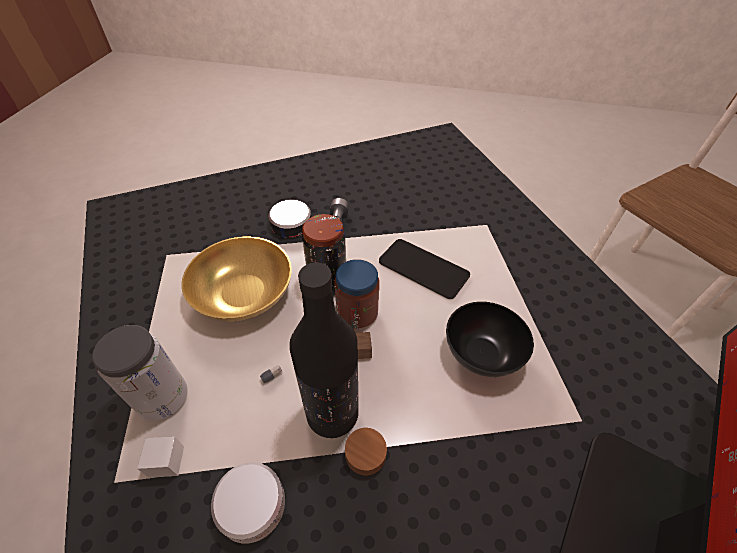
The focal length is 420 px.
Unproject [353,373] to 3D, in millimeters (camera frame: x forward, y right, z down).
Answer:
(482, -18, 111)

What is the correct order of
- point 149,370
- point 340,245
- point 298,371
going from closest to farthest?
point 298,371
point 149,370
point 340,245

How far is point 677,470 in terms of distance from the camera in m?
0.555

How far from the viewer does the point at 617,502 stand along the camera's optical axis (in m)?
0.528

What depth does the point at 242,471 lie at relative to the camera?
20.40 inches

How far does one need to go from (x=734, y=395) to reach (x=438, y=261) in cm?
44.9

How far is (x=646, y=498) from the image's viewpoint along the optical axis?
532mm

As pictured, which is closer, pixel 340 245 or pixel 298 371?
pixel 298 371

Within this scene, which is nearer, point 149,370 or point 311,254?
point 149,370

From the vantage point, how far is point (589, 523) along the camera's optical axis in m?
0.512

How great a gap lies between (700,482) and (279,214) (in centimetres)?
77.1

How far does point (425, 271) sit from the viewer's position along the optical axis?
77.8cm

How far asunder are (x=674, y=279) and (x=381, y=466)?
1896mm

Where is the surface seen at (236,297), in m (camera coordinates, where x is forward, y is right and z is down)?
(0.737, -0.234, 0.037)

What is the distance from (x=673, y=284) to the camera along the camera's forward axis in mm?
1872

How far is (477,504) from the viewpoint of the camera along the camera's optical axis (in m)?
0.532

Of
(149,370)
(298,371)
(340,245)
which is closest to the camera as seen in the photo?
(298,371)

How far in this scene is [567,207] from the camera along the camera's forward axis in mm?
2207

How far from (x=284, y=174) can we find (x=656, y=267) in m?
1.778

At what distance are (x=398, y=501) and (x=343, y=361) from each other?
0.223m

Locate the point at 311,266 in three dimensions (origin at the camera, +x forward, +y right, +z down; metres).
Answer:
(0.387, -0.053, -0.009)

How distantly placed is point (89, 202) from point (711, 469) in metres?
1.138
